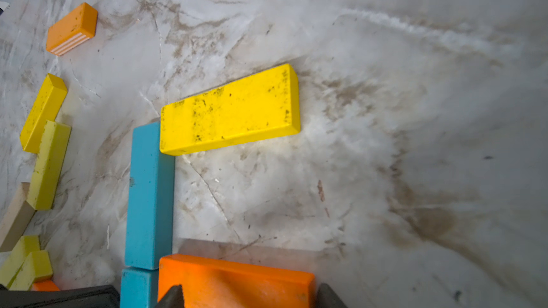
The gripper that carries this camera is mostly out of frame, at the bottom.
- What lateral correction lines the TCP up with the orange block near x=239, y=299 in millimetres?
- Left by 6 mm.
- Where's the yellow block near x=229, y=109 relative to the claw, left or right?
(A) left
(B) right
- A
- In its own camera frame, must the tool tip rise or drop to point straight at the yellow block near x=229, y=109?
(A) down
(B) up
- B
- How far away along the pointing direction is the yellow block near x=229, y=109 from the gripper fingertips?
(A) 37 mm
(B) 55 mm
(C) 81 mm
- B
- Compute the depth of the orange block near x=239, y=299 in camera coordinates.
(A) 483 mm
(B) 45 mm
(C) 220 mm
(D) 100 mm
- D
